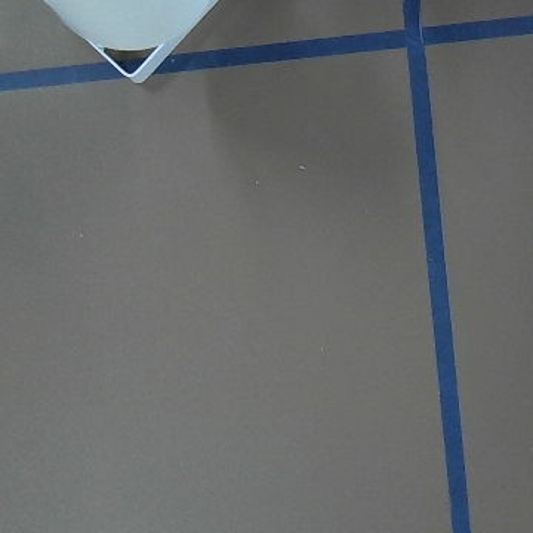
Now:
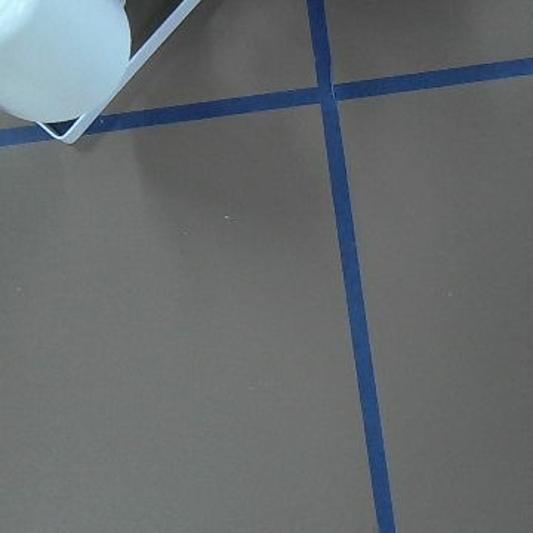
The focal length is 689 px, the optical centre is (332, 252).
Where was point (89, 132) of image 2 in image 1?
[160, 71]
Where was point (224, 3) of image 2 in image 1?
out of view
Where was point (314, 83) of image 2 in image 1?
[401, 26]
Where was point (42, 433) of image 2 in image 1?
[101, 386]
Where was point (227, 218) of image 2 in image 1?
[302, 168]
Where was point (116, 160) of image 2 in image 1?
[186, 102]
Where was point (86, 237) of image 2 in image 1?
[153, 183]
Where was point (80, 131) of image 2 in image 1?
[151, 69]
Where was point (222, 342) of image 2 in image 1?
[292, 299]
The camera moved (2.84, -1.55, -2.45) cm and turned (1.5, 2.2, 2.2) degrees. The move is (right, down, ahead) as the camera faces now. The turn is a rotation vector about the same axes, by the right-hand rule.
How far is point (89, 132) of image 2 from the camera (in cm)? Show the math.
In image 1: (160, 71)
Lens distortion: small
Without the rotation = (160, 71) rotated by (-1.5, -2.2, -2.2) degrees = (126, 96)
Parallax in x = 126 - 89 = 37 px
Pixels from centre = 126 - 332 = -206 px
Depth = (focal length * move right - pixels from centre * move ahead) / parallax = (689 * 2.84 - (-206) * (-2.45)) / 37 = (1956.76 - 504.7) / 37 = 1452.06 / 37 = 39.2 cm
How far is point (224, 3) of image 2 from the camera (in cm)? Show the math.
In image 1: out of view, so can't triangulate
Depth: about 40.2 cm
